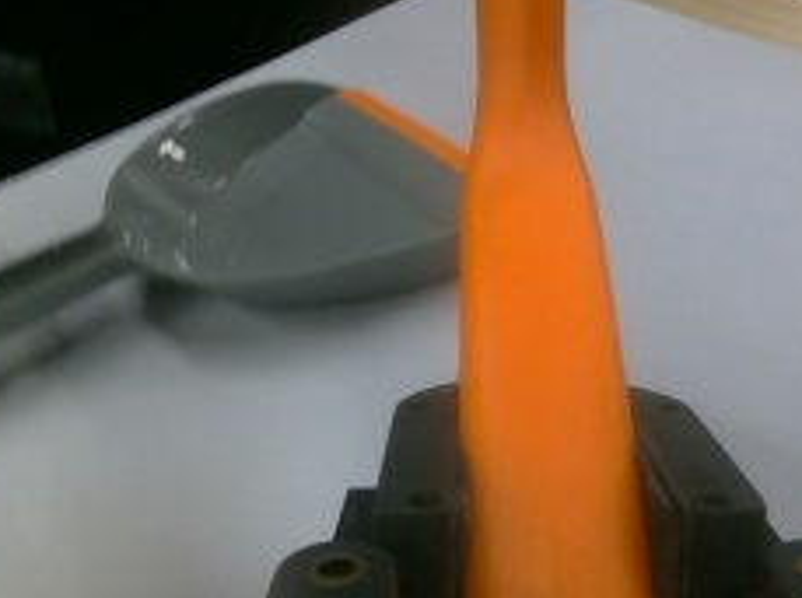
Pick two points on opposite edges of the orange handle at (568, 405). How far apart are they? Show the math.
True size ≈ 1.9 cm
Edge pixels: (464, 410), (629, 403)
Size in pixels = √((629 - 464)² + (410 - 403)²) = 165 px
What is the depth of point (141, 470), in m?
0.254
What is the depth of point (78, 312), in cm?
32.2
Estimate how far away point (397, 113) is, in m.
0.384
